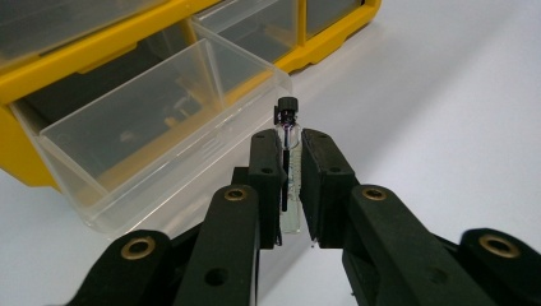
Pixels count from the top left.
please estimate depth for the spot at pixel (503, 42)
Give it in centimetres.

31.9

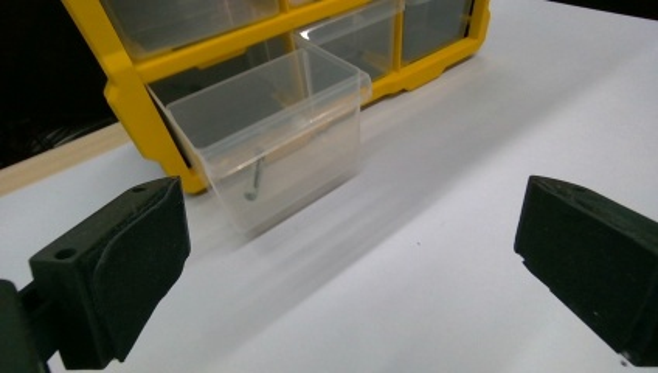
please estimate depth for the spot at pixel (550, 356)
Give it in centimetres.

18.3

